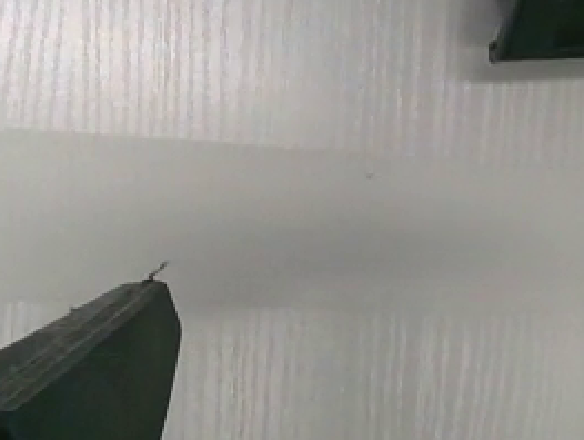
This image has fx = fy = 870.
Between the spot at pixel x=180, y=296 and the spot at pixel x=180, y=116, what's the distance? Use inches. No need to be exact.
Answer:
about 2 inches
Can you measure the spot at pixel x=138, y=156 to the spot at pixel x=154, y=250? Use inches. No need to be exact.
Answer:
about 1 inch
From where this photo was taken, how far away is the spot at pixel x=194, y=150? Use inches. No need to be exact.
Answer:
about 10 inches
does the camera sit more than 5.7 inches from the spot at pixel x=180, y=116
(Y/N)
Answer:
Y
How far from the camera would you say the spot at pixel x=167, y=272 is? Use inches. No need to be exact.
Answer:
about 10 inches
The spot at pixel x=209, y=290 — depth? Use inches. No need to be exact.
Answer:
about 10 inches
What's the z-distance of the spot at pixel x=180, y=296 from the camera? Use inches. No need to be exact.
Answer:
about 10 inches
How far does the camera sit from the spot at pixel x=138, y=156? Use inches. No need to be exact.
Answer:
about 10 inches
